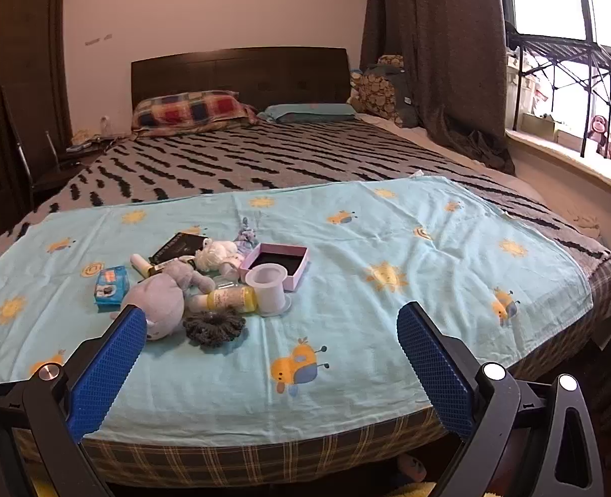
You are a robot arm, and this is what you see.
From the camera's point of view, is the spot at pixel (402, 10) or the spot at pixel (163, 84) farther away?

the spot at pixel (163, 84)

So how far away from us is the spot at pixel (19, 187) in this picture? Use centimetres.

107.4 cm

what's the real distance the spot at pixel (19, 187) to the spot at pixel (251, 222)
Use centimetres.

149.1 cm

